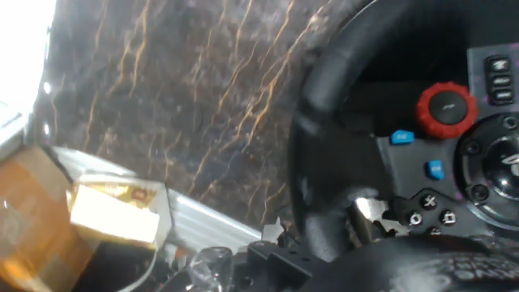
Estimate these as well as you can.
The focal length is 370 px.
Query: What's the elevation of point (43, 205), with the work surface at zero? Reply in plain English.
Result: Its height is 5.8 cm.
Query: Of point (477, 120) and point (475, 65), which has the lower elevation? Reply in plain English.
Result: Point (475, 65) is lower.
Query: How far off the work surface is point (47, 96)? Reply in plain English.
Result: Its height is 0.0 cm.
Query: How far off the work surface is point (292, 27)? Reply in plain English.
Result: Its height is 0.0 cm.
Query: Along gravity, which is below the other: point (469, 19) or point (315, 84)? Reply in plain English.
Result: It's point (469, 19).
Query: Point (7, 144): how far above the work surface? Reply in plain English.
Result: It's 5.2 cm up.
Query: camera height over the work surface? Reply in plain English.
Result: The camera is at 35.9 cm.
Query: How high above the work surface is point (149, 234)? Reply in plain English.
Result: It's 6.2 cm up.
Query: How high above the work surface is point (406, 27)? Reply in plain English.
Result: It's 10.5 cm up.
